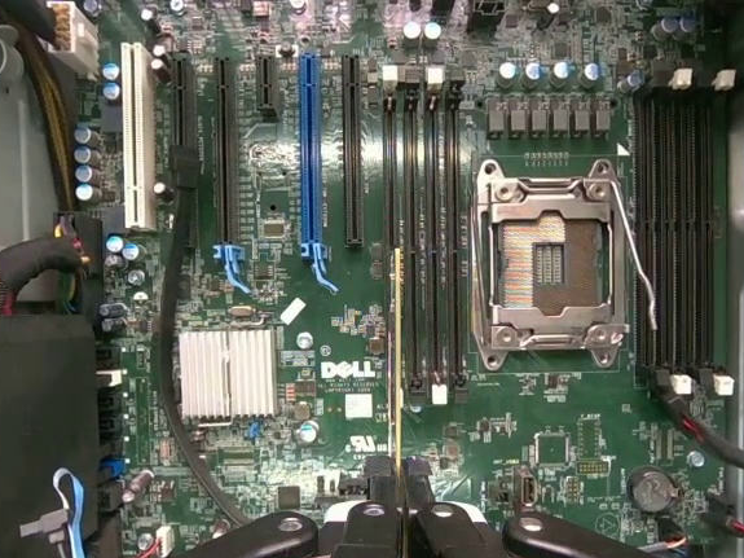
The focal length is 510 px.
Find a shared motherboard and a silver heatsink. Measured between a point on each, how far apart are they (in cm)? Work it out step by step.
Shared motherboard: at (415, 279), depth ~ 25.0 cm
Silver heatsink: at (228, 368), depth ~ 24.6 cm
Offset in the image plane ~ 10.1 cm
Depth offset = 25.0 - 24.6 = 0.4 cm
Total distance = sqrt(offset in the image plane**2 + depth offset**2) = sqrt(10.1**2 + 0.4**2) = 10.1 cm
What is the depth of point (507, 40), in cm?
25.1
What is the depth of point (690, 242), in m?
0.25
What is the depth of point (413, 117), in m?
0.25
